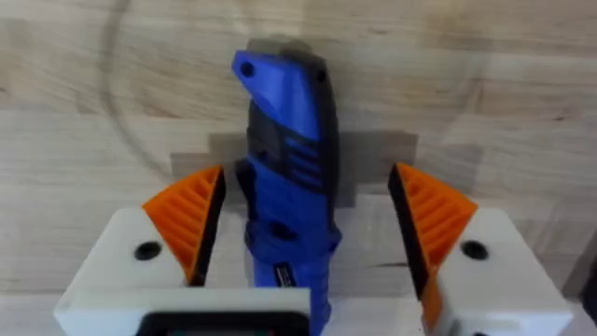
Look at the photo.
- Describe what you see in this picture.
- A blue and black handheld tool lies on a light wooden surface between the white and orange fingers of a gripper.
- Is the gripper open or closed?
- The gripper is open.
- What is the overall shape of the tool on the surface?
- Long and narrow, with an angled end
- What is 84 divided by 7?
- 12
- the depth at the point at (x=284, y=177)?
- 17.0 cm
